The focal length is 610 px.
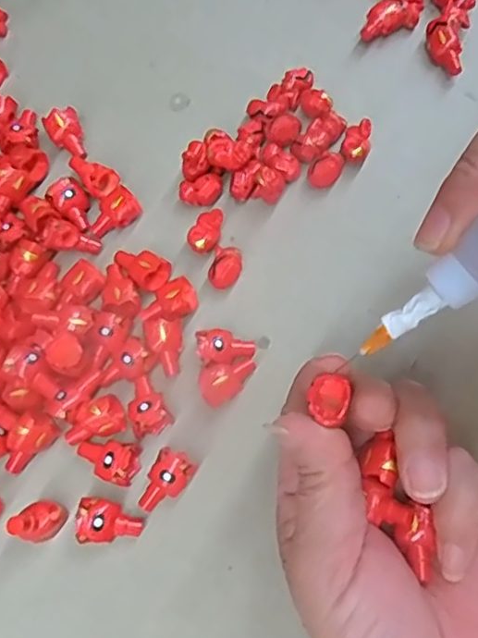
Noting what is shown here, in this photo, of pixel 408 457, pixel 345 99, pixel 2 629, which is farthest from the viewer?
pixel 345 99

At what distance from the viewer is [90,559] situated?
25.6 centimetres

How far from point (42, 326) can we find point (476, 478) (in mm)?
184

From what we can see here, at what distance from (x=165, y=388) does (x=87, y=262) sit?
0.227 ft

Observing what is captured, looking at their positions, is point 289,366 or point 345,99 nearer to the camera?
point 289,366

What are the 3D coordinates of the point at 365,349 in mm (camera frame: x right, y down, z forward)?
(41, 10, 194)

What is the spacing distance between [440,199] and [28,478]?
202mm

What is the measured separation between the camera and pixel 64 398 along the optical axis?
261 mm

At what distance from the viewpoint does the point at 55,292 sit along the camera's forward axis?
0.911 ft

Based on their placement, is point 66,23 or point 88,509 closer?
point 88,509

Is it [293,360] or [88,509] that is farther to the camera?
[293,360]

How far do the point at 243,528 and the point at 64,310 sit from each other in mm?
121

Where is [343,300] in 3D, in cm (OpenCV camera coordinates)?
(5.0, -0.9, 28.9)

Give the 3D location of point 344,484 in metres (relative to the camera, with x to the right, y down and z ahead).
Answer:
(0.035, 0.054, 0.203)

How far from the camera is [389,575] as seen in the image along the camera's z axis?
19.7 centimetres

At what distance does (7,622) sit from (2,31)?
0.284 metres

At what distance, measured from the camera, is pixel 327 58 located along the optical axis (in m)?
0.312

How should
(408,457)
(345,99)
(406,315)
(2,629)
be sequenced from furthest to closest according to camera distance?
(345,99) > (2,629) > (408,457) > (406,315)

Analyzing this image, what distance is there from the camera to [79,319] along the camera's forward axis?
0.270 meters

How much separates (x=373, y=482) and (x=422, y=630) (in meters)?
0.047

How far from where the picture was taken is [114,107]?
1.037 feet

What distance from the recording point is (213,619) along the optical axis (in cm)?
24.9

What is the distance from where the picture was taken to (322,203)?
0.980 feet
